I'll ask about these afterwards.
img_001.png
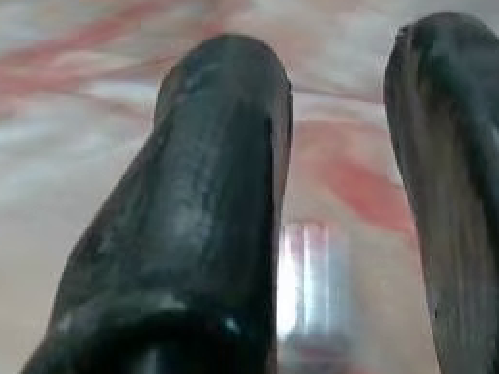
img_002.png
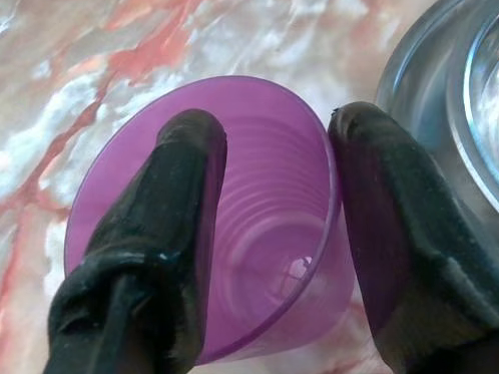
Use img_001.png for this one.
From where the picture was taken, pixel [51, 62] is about 415 mm away.
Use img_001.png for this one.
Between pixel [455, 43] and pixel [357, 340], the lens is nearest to pixel [455, 43].
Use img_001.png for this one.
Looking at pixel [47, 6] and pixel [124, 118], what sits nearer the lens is pixel [124, 118].
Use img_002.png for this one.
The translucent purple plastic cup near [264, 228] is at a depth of 179 mm.
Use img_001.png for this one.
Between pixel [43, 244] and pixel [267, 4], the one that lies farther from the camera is pixel [267, 4].
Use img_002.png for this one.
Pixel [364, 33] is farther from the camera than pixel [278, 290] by 55 mm.
